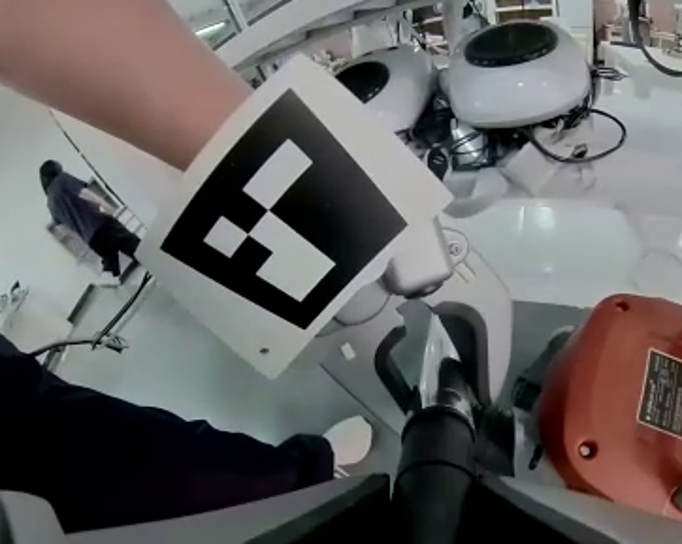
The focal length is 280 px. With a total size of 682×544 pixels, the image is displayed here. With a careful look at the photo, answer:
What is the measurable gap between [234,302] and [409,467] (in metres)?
0.088

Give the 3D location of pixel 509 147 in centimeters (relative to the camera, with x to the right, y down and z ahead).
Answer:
(29.3, -24.8, 46.3)

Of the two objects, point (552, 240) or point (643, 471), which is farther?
point (552, 240)

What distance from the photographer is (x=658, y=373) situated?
0.105m

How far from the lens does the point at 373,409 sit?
0.153 meters

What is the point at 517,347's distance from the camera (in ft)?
1.828

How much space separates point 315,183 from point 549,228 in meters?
1.117

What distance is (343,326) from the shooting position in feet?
0.436

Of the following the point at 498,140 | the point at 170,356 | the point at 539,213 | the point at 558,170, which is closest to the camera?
the point at 558,170

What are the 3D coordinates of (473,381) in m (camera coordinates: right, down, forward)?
(0.079, 0.066, 0.152)

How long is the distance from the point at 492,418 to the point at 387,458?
1.534ft

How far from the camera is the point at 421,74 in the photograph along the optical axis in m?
0.646

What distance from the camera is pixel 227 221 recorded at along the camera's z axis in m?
0.079

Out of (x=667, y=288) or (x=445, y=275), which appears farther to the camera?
(x=667, y=288)

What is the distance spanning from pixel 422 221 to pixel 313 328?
0.170ft

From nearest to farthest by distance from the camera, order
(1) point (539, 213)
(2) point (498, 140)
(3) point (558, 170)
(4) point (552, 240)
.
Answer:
(3) point (558, 170) → (2) point (498, 140) → (4) point (552, 240) → (1) point (539, 213)

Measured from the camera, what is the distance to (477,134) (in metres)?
0.506

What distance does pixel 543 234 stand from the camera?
2.867 feet

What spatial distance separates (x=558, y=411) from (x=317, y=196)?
0.190 m

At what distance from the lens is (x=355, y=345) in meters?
0.139

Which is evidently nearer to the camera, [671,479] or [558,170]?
[671,479]

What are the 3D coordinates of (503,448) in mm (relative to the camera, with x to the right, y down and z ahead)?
(116, 131, 160)

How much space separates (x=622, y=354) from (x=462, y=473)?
15.5 centimetres
